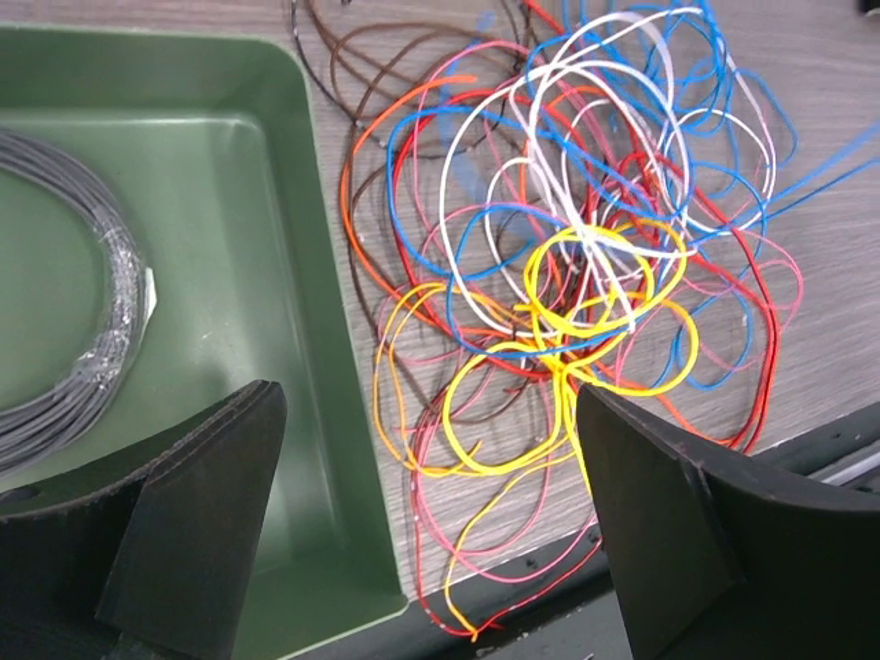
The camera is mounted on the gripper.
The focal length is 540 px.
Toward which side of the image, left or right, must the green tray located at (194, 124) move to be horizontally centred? Right.
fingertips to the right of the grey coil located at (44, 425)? Yes.
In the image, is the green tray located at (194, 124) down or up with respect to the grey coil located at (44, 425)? Up.
